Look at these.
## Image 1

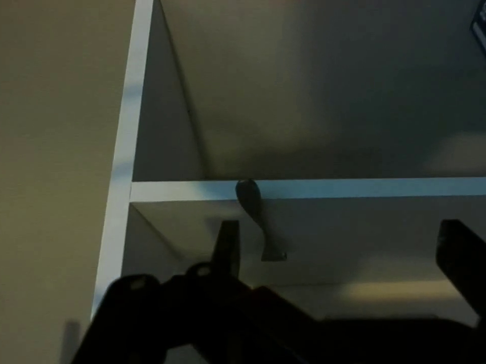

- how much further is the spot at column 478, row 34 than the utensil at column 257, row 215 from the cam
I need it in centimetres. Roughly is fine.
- around 7cm
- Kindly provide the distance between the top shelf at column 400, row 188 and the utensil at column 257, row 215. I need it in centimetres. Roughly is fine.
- around 9cm
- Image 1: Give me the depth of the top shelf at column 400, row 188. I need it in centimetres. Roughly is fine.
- around 22cm
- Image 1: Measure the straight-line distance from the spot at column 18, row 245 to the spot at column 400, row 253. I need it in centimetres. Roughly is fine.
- around 55cm
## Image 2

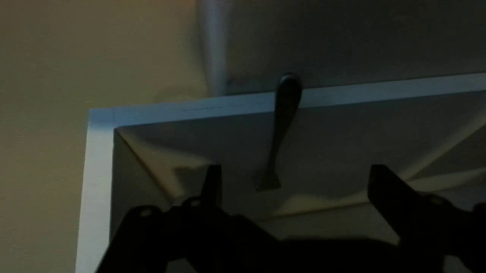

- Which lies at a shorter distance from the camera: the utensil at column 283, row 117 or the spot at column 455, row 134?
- the utensil at column 283, row 117
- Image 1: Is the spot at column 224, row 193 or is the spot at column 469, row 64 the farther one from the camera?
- the spot at column 469, row 64
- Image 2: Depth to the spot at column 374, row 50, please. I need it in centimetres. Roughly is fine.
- around 14cm
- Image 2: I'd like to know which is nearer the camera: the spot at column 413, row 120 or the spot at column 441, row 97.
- the spot at column 441, row 97
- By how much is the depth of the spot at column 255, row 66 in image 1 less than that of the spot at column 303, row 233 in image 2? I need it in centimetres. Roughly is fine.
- 10cm
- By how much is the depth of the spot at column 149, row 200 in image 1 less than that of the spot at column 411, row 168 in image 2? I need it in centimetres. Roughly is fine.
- 11cm
